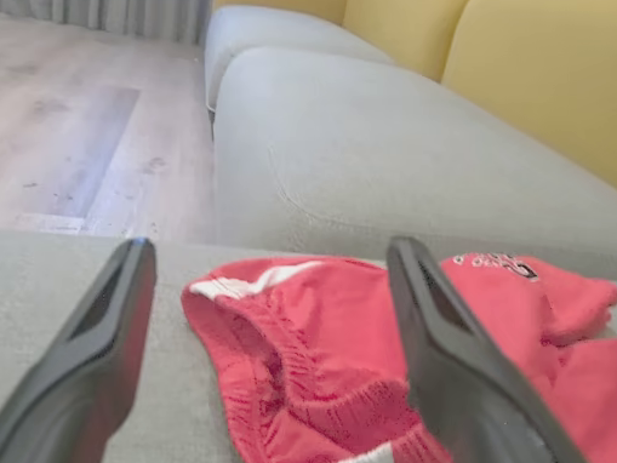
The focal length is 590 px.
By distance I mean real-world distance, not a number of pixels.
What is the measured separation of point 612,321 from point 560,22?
0.947m

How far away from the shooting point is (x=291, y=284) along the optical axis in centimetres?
32.7

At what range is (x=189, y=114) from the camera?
6.846 ft

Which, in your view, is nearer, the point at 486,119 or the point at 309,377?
the point at 309,377

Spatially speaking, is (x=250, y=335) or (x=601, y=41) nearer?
(x=250, y=335)

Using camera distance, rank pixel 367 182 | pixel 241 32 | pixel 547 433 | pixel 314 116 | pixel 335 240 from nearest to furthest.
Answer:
pixel 547 433, pixel 335 240, pixel 367 182, pixel 314 116, pixel 241 32

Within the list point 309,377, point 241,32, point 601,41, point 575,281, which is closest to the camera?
point 309,377

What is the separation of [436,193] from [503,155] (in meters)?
0.234

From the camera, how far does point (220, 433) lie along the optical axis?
0.826 ft

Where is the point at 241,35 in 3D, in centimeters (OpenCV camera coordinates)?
(-20.9, -61.3, 182.2)

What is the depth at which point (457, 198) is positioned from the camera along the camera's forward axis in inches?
27.33

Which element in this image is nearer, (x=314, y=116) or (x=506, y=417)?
(x=506, y=417)

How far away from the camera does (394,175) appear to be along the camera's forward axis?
0.709 meters

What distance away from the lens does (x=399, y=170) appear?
724 millimetres

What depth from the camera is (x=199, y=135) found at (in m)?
1.894

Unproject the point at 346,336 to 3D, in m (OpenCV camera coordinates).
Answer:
(0.018, 0.053, 0.305)

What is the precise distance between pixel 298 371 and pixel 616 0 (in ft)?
3.531

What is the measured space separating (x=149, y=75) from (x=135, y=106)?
1.733 ft

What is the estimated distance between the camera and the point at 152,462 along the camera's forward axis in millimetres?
232

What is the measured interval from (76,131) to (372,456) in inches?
66.73

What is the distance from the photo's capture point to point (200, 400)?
26.7cm

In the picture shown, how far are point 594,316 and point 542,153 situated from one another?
0.671m

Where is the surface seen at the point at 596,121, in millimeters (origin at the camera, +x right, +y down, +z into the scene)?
(491, -189, 1039)
